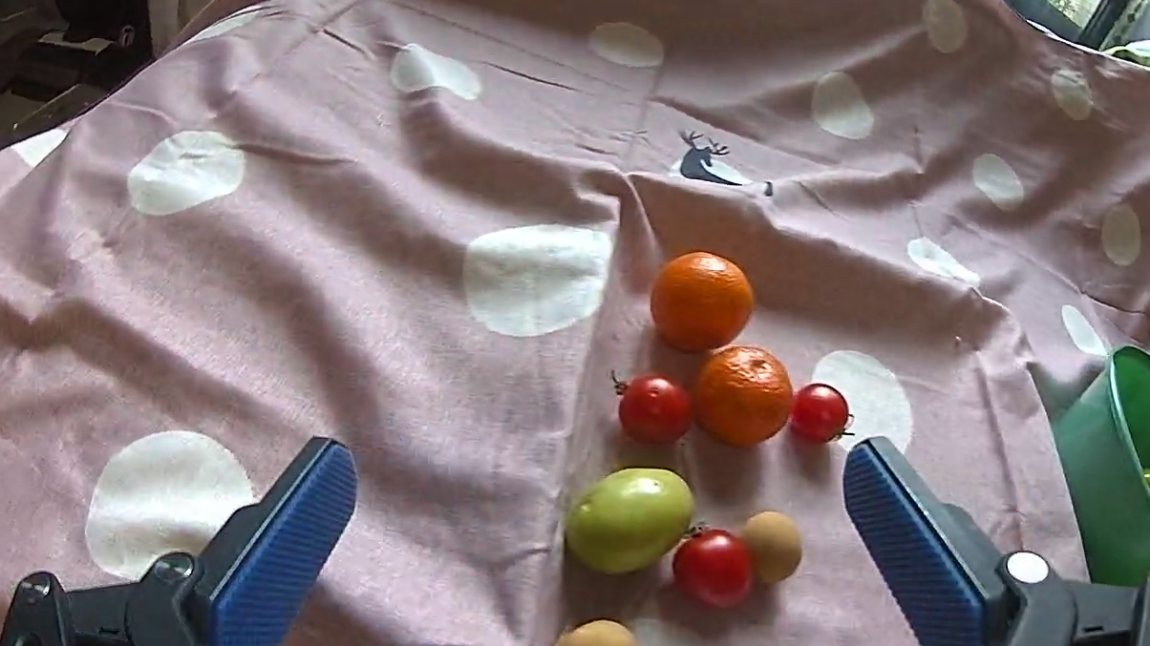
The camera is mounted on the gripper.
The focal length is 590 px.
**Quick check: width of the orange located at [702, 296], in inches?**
Approximately 1.8in.

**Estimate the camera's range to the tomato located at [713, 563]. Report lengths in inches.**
Approximately 7.2in.

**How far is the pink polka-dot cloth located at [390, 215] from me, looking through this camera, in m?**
Approximately 0.260m.

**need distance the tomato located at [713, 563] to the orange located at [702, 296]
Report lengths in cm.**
Approximately 11.5cm.

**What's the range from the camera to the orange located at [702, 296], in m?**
Approximately 0.254m.

